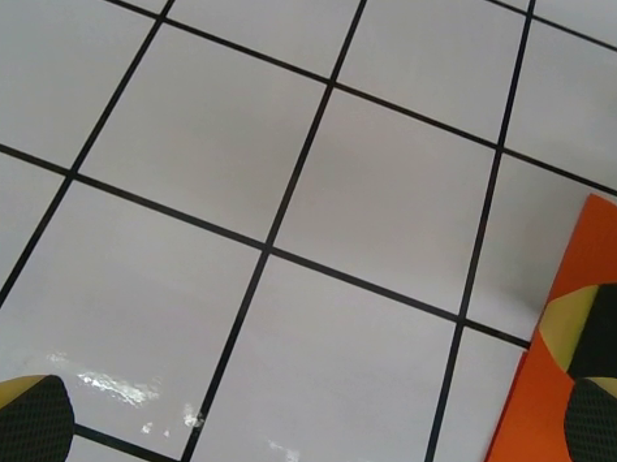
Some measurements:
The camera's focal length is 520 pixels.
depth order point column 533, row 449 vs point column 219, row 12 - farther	point column 219, row 12
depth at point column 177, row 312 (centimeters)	23.2
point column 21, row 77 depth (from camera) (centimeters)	25.5
